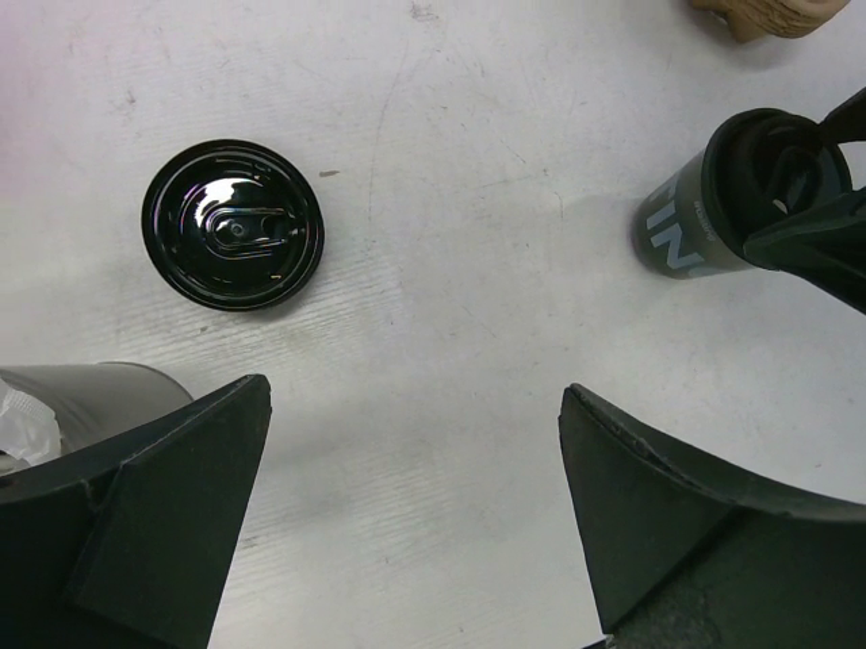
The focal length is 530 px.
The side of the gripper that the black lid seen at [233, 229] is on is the left.
